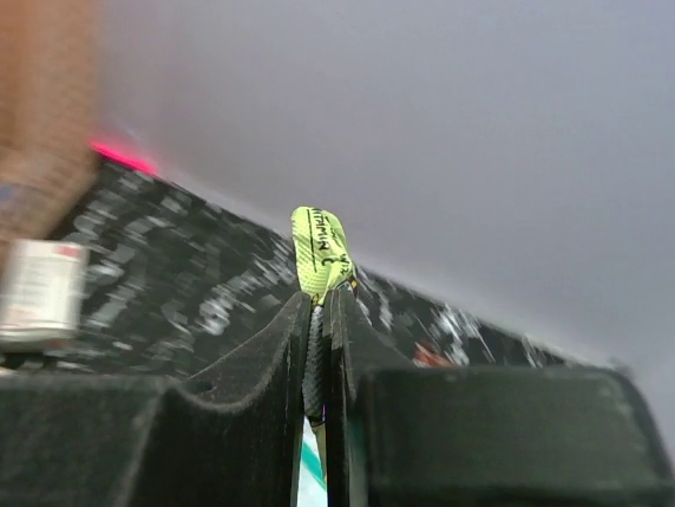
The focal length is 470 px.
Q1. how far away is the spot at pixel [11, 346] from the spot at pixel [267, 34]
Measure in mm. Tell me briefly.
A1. About 410 mm.

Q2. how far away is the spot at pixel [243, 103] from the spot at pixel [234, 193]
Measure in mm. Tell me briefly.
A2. About 134 mm.

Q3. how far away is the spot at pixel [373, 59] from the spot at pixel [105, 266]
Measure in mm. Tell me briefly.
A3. About 379 mm.

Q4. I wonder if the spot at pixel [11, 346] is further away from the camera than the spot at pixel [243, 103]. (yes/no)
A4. no

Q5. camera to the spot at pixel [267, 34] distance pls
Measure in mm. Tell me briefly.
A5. I'd estimate 533 mm.

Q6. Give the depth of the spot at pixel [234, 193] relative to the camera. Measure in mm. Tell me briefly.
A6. Roughly 666 mm.

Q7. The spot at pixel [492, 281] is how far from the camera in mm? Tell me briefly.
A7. The camera is 659 mm from the spot at pixel [492, 281].

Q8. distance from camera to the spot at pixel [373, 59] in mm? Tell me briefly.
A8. 522 mm from the camera.

